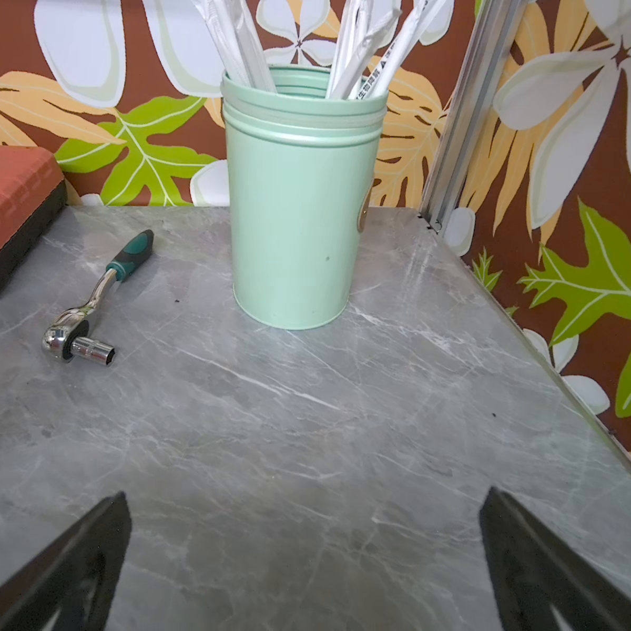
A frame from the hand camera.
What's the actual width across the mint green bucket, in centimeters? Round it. 9 cm
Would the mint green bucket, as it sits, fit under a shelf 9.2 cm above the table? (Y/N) N
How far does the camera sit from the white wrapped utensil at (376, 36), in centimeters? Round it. 25 cm
